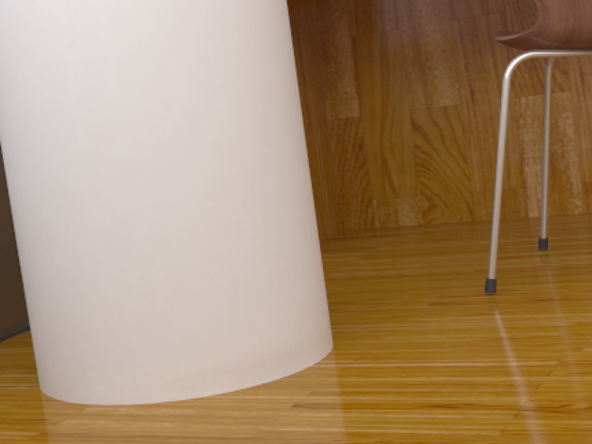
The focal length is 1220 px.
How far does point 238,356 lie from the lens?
1.57 meters

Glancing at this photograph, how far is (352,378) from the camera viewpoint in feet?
5.13

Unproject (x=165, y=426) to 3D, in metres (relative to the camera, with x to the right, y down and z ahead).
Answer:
(-0.16, 0.24, 1.45)

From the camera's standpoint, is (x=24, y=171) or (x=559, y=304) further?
(x=559, y=304)

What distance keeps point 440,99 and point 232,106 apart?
1.28 metres

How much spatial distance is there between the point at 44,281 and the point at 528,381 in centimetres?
63

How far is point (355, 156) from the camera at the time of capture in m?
2.87

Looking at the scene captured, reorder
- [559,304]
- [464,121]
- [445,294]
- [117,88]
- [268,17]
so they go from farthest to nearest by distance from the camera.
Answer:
[464,121] → [445,294] → [559,304] → [268,17] → [117,88]

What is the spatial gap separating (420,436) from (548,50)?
84cm

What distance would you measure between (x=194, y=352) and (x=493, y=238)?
1.99 ft

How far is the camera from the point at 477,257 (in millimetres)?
2313

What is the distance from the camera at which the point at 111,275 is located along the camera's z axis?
1543mm

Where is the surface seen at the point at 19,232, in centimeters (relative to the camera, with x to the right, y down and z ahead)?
(-38, 2, 164)

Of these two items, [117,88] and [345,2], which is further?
[345,2]

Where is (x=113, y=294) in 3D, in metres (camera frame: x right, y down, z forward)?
(-0.23, 0.09, 1.55)

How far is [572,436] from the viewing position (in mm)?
1246

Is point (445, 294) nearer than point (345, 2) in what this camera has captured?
Yes

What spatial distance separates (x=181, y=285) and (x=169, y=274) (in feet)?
0.07

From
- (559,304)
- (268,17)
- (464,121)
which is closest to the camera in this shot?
(268,17)

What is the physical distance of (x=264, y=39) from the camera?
5.23 ft

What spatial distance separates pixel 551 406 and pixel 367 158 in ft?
5.07

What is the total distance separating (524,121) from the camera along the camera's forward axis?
8.86 ft

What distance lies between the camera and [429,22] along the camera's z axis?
2742 mm
